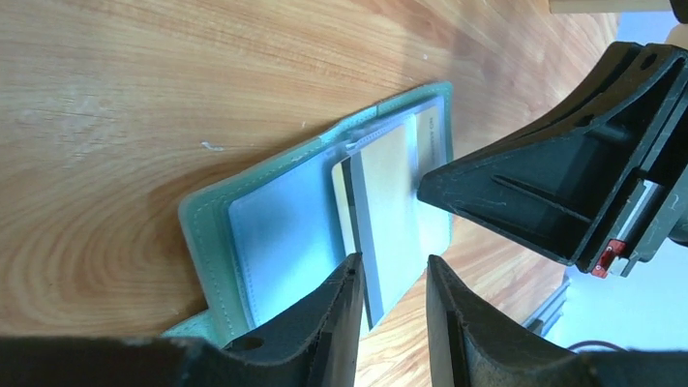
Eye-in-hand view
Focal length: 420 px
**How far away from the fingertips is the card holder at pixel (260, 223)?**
It measures 4.7 centimeters.

